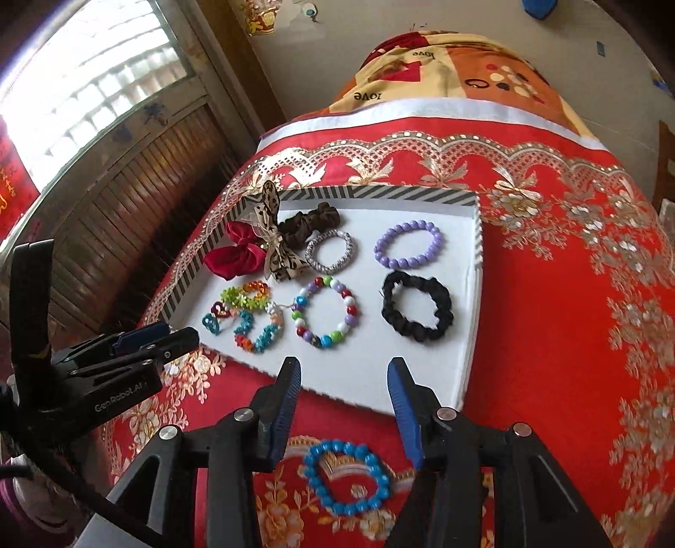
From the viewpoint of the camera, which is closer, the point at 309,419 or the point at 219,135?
the point at 309,419

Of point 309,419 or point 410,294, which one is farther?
point 410,294

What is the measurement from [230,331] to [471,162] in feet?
1.25

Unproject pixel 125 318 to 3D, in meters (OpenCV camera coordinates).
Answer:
(-0.451, 0.039, 0.409)

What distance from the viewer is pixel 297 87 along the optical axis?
60.7 cm

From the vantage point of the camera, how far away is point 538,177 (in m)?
0.26

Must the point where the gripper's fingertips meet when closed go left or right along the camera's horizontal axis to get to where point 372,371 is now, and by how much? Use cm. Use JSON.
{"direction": "right", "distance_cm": 2.5}

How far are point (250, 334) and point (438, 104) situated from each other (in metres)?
0.44

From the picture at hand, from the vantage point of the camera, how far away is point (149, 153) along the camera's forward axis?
390 millimetres

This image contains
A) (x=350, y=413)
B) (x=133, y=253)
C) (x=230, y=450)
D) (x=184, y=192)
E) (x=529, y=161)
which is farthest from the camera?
(x=184, y=192)

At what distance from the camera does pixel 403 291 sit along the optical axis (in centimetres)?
23.1

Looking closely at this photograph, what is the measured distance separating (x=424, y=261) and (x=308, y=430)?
7.14 inches

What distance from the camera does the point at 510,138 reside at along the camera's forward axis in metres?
0.27

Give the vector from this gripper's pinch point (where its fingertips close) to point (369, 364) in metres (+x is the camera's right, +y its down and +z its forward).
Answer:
(0.023, 0.016, 0.074)

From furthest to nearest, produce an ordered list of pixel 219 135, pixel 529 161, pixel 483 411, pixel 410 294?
pixel 219 135 > pixel 529 161 > pixel 410 294 > pixel 483 411

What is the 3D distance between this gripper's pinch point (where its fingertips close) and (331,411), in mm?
82

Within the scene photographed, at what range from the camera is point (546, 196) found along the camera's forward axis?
9.55 inches

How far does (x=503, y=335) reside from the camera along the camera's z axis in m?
0.18

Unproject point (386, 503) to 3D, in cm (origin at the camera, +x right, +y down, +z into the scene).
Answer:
(3.3, 14.4, 14.0)

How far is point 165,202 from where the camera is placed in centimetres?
46.9

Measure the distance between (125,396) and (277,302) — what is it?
18.5 centimetres

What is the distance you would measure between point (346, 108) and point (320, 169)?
0.526ft

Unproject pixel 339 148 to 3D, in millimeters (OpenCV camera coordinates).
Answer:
(-1, -249, 378)

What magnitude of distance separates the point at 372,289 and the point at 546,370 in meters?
0.17

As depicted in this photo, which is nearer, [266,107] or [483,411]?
[483,411]

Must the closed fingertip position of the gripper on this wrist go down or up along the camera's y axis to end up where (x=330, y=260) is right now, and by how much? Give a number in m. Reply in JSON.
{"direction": "up", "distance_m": 0.078}

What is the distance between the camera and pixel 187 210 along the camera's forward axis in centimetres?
53.1
